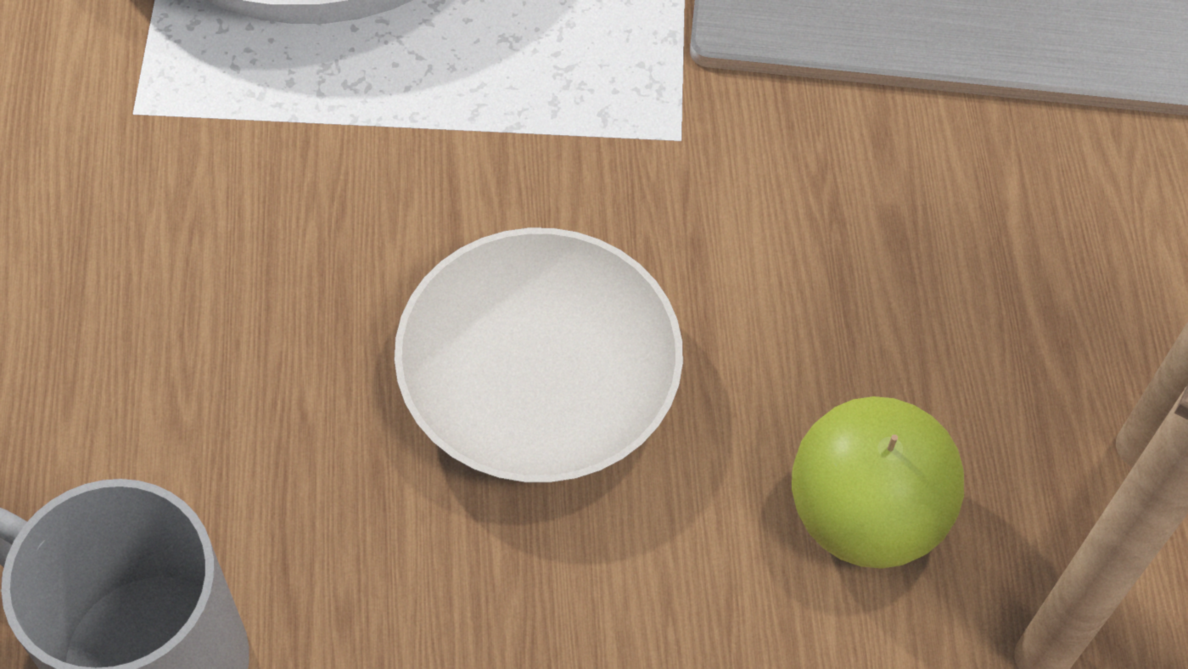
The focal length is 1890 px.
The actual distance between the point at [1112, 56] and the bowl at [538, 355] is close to 317mm.
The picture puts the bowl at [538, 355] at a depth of 832mm.
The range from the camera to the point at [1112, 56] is 908mm.
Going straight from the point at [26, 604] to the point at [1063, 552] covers 419mm.
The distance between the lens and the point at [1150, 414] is 781mm.
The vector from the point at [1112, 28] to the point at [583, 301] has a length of 298mm.
